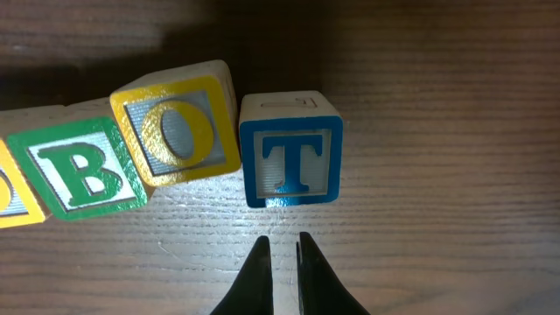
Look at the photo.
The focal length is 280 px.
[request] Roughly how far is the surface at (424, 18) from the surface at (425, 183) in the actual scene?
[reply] 70 mm
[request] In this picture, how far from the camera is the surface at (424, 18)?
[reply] 100 mm
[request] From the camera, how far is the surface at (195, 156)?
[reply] 82 mm
